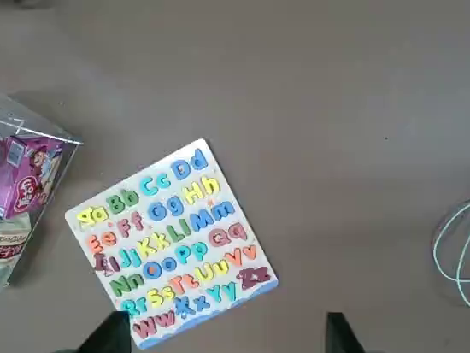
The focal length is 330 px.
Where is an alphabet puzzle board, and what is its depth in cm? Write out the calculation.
Location: (172, 242)
Endpoints: (133, 175), (211, 317)
Size in the image = √((211 − 133)² + (317 − 175)²) = 162 px
Actual size ≈ 30.0 cm
Depth = focal length × actual size / size in the image = 330 × 30.0 / 162 = 61.1 cm
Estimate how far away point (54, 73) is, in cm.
58.6
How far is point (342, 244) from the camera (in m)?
0.603
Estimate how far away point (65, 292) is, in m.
0.630
